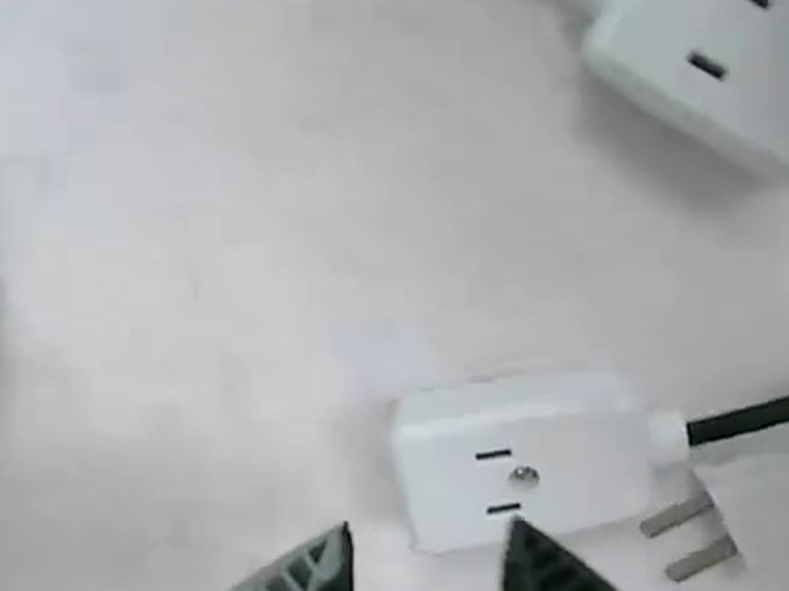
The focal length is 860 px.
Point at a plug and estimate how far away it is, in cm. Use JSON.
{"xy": [561, 451], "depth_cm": 17.7}
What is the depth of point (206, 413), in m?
0.19
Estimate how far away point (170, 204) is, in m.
0.17
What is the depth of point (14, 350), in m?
0.18
